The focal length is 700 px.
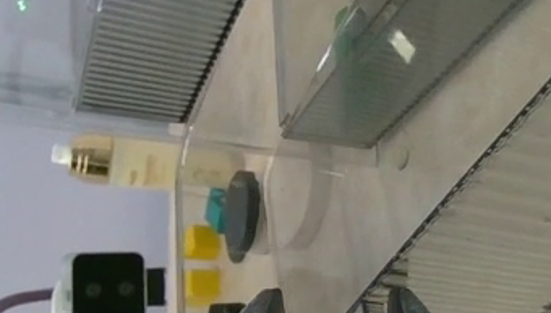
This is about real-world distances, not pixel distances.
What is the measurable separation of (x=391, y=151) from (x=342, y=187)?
65 millimetres

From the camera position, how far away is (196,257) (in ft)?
2.219

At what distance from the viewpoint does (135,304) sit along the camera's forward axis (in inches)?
16.11

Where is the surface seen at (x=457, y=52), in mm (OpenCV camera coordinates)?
(82, -46, 311)

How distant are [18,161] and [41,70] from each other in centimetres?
12.2

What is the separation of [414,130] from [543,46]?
98 mm

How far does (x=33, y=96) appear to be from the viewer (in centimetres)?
100.5

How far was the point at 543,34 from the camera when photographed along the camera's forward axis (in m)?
0.269

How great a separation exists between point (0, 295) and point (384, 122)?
662 millimetres

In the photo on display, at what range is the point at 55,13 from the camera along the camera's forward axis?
86.9cm

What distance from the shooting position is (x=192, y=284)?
666mm

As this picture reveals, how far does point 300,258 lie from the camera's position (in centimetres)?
48.6

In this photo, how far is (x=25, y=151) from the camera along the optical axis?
0.965 meters

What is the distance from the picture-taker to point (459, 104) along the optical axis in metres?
0.319

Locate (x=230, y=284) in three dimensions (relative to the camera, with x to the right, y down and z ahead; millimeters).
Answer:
(-39, 116, 635)

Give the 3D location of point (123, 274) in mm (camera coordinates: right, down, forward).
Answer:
(-86, 69, 413)
